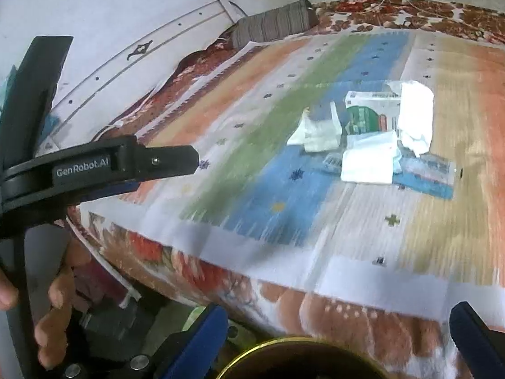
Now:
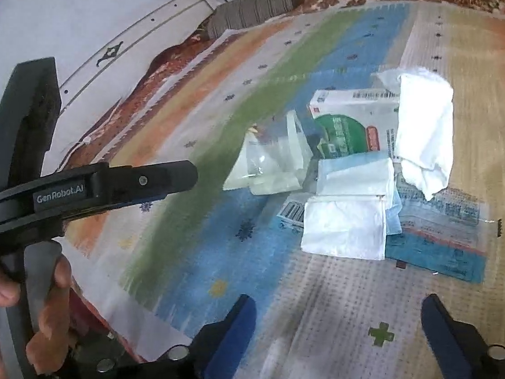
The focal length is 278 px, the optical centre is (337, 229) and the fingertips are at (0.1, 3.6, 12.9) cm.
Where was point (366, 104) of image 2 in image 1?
[380, 100]
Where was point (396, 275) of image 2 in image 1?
[399, 192]
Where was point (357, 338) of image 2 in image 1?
[378, 222]
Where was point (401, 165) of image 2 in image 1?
[401, 135]
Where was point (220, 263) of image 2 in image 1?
[278, 193]
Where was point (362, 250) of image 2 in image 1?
[379, 179]
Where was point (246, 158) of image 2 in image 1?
[304, 127]
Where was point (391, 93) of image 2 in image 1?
[396, 95]
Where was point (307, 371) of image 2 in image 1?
[347, 242]
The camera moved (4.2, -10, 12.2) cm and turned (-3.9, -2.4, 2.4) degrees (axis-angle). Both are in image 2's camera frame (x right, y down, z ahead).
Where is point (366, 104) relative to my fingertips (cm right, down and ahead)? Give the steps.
In image 1: (380, 100)
Lens distortion: too large to triangulate
Depth by eye ≈ 21.1 cm
Right of the camera ≈ 2.3 cm
Down from the camera ≈ -10.2 cm
From the fingertips = (right, down, depth) - fingertips = (2.3, -10.2, 21.1) - (0.1, 3.6, 12.9) = (2.2, -13.8, 8.2) cm
Would the fingertips close on that exact spot? no
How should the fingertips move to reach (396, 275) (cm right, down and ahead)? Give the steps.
In image 1: (399, 192)
Lens distortion: small
Corrected for the turn = (399, 192) rotated by (3.9, 2.4, -2.4) degrees = (410, 169)
Shift in y = 169 - 275 = -106 px
Pixels from centre = 169 - 229 = -60 px
Depth = (focal length * move down - pixels from centre * move ahead) / shift = (278 * (-10) - (-60) * 12.2) / (-106) = (-2780 - (-732)) / (-106) = -2048 / (-106) = 19.3 cm
Right of the camera = (x - centre x) * depth / focal length = (396 - 337) * 19.3 / 278 = 4.1 cm
Down from the camera = (y - centre y) * depth / focal length = (275 - 229) * 19.3 / 278 = 3.2 cm
From the fingertips = (right, down, depth) - fingertips = (4.1, 3.2, 19.3) - (0.1, 3.6, 12.9) = (4.0, -0.4, 6.4) cm
Would the fingertips close on that exact spot? no
